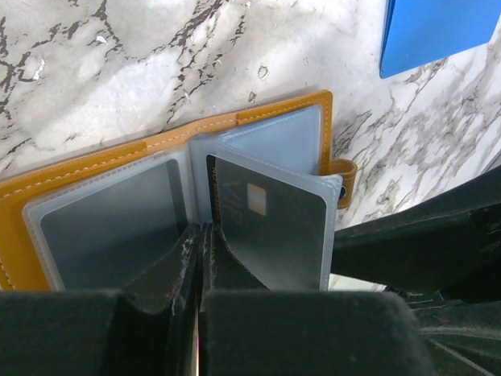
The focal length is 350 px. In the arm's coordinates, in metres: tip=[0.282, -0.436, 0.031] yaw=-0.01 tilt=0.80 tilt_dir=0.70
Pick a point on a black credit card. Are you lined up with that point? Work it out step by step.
Black credit card: pixel (275, 223)
Where the gripper would land, going straight down: (188, 220)
Error right in the image ≈ 0.004 m
Error up in the image ≈ 0.017 m
Image right, in the arm's axes = (cos(yaw), sin(yaw)) = (cos(-0.01), sin(-0.01)) = (1.000, -0.010)
Image up, in the arm's axes = (-sin(yaw), cos(yaw)) = (0.010, 1.000)
Move = error right × image right + error up × image up = 0.004 × (1.000, -0.010) + 0.017 × (0.010, 1.000) = (0.004, 0.017) m
New position = tip + move = (0.282, -0.436) + (0.004, 0.017) = (0.286, -0.419) m
Length of the move = √(0.004² + 0.017²) = 0.017 m
Lined up (within 0.02 m)? 0.017 < 0.02, so yes
